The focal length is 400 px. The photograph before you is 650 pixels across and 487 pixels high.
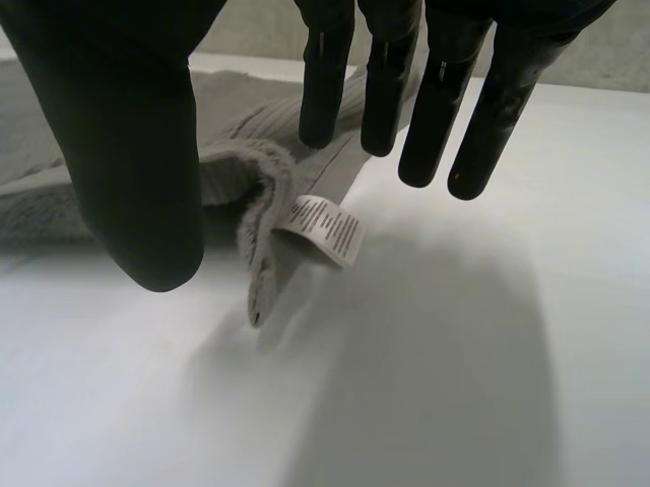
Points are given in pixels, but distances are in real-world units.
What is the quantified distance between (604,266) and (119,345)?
0.208 meters

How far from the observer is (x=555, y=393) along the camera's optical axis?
124mm

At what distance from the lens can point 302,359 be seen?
13.1 centimetres

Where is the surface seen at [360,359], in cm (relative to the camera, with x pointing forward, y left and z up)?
(13.2, -1.3, -3.9)

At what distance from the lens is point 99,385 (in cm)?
11.9

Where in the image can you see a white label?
(325, 228)

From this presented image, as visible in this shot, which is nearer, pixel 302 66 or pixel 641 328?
pixel 641 328

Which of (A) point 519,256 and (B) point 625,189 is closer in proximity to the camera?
(A) point 519,256

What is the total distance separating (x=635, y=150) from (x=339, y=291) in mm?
323

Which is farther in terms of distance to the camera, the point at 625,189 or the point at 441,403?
the point at 625,189

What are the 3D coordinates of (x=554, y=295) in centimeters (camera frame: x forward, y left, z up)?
(16.5, -9.7, -2.3)

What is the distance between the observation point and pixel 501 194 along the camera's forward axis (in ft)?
0.813

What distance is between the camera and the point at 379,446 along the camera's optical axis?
0.350 feet

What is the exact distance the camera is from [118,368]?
125 millimetres

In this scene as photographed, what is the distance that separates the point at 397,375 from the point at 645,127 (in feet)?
1.431

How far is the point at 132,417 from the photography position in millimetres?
111

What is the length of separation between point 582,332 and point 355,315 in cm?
8.4

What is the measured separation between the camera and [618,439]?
4.40 inches
